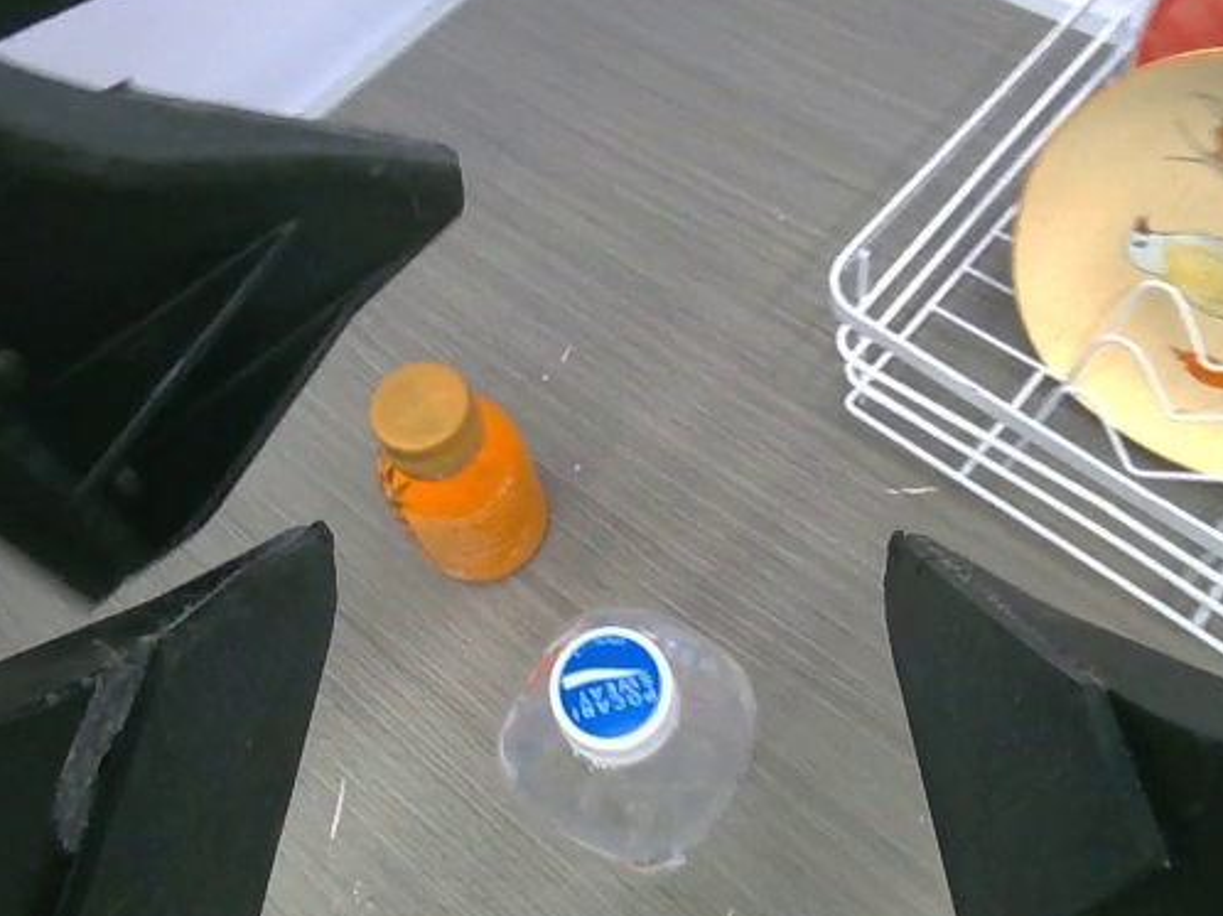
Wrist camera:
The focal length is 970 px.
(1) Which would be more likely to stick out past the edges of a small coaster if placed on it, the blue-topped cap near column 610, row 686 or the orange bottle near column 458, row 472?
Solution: the orange bottle
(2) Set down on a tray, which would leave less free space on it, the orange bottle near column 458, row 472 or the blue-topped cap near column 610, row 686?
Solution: the orange bottle
